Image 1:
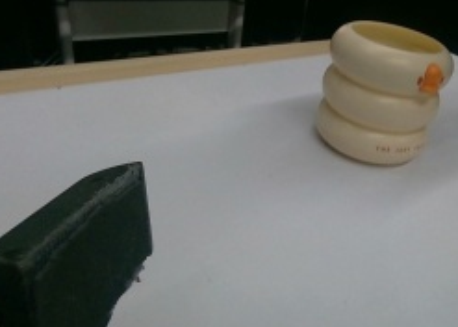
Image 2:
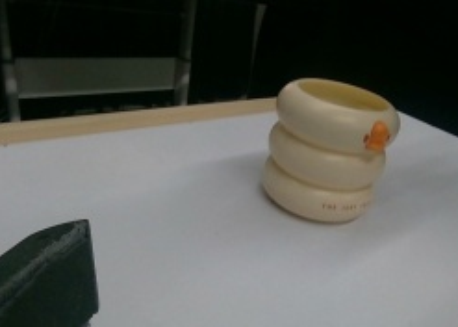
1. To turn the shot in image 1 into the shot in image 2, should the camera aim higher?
yes
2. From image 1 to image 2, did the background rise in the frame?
no
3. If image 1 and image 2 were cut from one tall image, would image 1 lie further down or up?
down
